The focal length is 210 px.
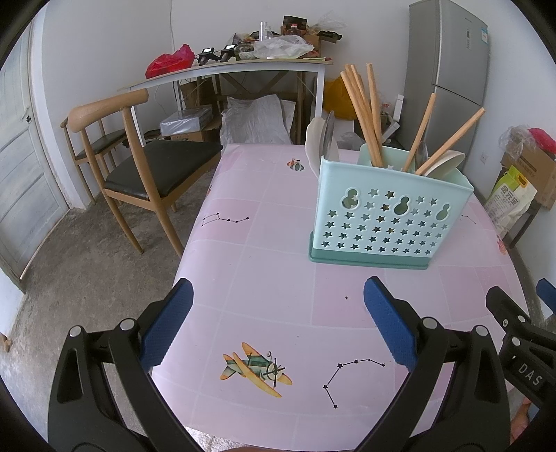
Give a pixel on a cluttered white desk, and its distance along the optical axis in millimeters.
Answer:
(243,66), 775 millimeters

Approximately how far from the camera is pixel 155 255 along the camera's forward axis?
898 mm

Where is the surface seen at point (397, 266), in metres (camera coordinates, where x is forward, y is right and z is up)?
(0.267, 0.169, -0.063)

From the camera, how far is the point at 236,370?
0.18m

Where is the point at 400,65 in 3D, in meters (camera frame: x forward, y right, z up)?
(1.465, 1.223, 1.583)

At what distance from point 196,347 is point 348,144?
4.600ft

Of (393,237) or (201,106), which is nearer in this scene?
(393,237)

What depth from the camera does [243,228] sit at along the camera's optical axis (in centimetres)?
33.4

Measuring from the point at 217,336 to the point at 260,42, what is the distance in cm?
117.3

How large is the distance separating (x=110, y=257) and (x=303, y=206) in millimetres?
1076

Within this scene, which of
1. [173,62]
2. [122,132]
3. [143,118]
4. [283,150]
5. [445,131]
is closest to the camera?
[283,150]

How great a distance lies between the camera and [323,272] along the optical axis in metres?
0.27

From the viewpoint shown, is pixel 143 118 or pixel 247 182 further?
pixel 143 118

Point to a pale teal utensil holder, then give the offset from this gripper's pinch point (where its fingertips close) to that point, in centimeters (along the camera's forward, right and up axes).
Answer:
(386, 218), offset (9.2, 12.2, 3.8)

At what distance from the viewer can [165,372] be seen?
0.17 m

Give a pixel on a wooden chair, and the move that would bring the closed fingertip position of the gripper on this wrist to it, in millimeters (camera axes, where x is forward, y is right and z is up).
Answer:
[138, 167], offset (327, -366, 178)

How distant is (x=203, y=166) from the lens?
0.68 metres

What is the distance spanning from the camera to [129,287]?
75.8 centimetres

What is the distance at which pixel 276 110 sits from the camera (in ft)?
4.67

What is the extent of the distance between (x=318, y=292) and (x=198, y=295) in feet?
0.49
